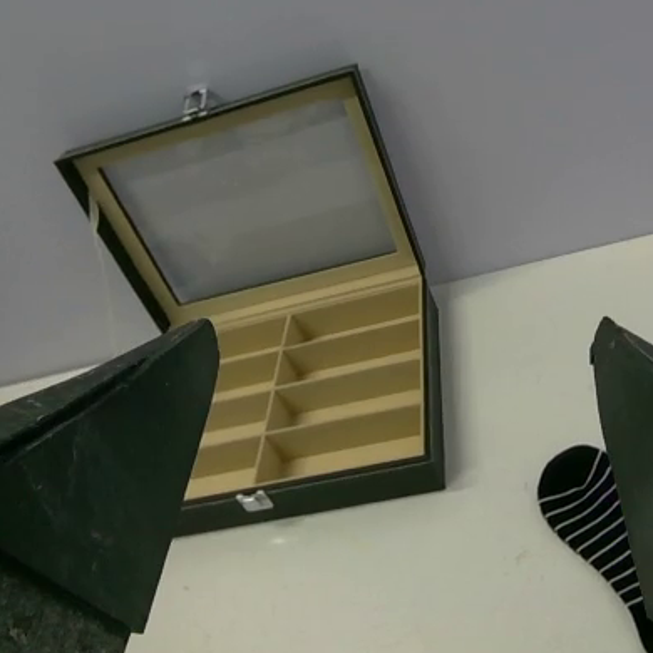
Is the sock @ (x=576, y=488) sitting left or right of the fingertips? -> Right.
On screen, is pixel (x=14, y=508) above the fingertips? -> No.
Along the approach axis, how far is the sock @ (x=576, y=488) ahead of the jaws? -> About 12.1 cm.
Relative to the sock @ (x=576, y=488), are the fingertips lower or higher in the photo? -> Higher.
